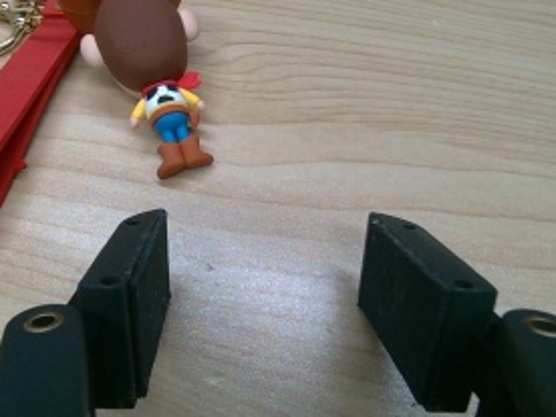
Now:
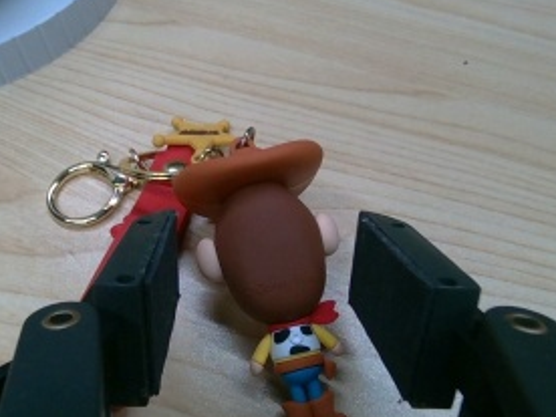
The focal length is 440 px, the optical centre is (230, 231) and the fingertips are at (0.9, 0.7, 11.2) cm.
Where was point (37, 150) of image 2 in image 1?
out of view
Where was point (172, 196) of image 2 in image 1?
[64, 24]
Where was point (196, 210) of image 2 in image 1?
[82, 26]
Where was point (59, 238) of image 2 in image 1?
out of view
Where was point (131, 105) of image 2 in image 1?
out of view
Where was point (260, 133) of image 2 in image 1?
out of view
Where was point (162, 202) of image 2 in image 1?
[58, 33]
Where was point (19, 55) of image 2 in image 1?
out of view
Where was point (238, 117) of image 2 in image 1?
out of view
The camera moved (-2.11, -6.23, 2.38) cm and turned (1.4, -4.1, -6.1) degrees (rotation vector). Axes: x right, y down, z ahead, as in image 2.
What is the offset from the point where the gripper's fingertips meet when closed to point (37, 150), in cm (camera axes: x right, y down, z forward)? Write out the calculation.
Same point in image 1: out of view, so can't triangulate
Depth: about 15.0 cm
Right of the camera = (x - centre x) * depth / focal length = (37 - 230) * 15.0 / 440 = -6.6 cm
Down from the camera = (y - centre y) * depth / focal length = (150 - 231) * 15.0 / 440 = -2.8 cm
From the fingertips = (right, down, depth) - fingertips = (-6.6, -2.8, 15.0) - (0.9, 0.7, 11.2) = (-7.5, -3.5, 3.8) cm
Is that point where the fingertips would close? no
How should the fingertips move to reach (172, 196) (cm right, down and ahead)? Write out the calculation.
Same point in image 1: (64, 24)
Lens distortion: small
Corrected for the turn = (64, 24) rotated by (-1.4, 4.1, 6.1) degrees = (122, 27)
Disparity in y = 27 - 196 = -169 px
Pixels from centre = 27 - 231 = -204 px
Depth = (focal length * move down - pixels from centre * move ahead) / disparity = (440 * (-6.23) - (-204) * 2.38) / (-169) = (-2741.2 - (-485.52)) / (-169) = -2255.68 / (-169) = 13.3 cm
Right of the camera = (x - centre x) * depth / focal length = (172 - 230) * 13.3 / 440 = -1.8 cm
Down from the camera = (y - centre y) * depth / focal length = (196 - 231) * 13.3 / 440 = -1.1 cm
From the fingertips = (right, down, depth) - fingertips = (-1.8, -1.1, 13.3) - (0.9, 0.7, 11.2) = (-2.7, -1.8, 2.1) cm
Is that point where the fingertips would close? no
